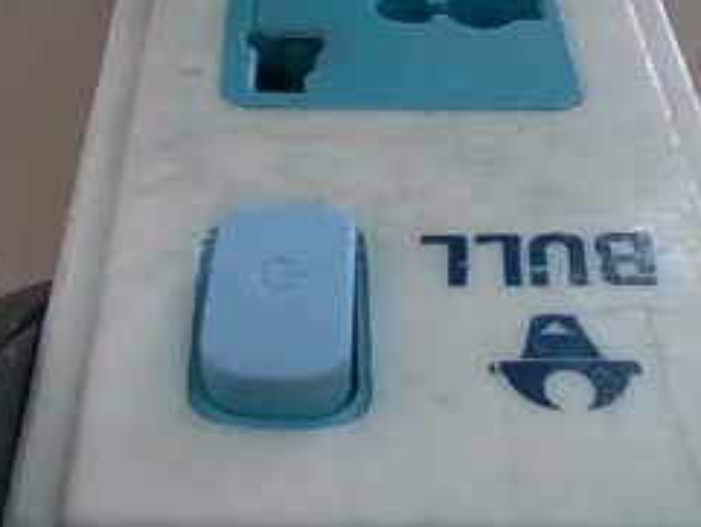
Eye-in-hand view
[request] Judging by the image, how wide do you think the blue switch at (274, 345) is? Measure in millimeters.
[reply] 11
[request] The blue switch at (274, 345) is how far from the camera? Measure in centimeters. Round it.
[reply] 8
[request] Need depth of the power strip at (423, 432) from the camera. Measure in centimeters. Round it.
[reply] 8
